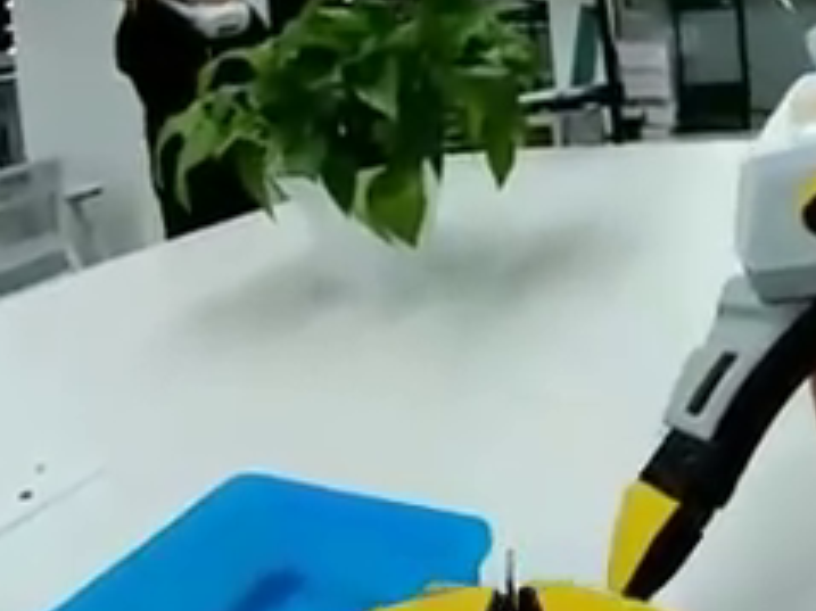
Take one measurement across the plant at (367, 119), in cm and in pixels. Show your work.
Real size: about 31.5 cm
Opposite edges: (250, 193), (513, 27)
Size in the image = sqrt((513 - 250)^2 + (193 - 27)^2) = 311 px
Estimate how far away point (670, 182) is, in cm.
123.7
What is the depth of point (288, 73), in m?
0.644
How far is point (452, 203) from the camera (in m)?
1.219
